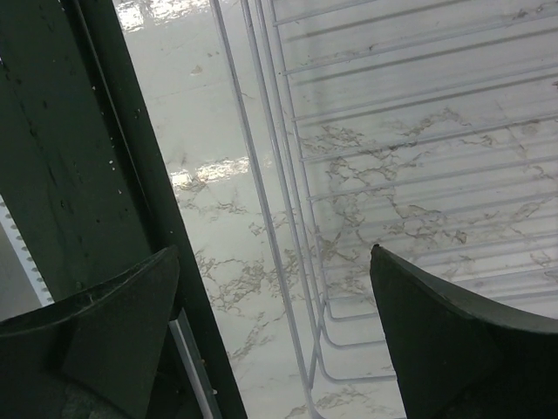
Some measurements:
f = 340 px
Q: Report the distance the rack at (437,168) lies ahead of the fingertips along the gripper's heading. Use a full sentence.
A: Projected onto the approach axis, the distance from the fingertips to the rack at (437,168) comes to 11.5 centimetres.
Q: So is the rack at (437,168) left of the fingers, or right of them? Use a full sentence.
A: The lateral correction needed for the rack at (437,168) is to the right.
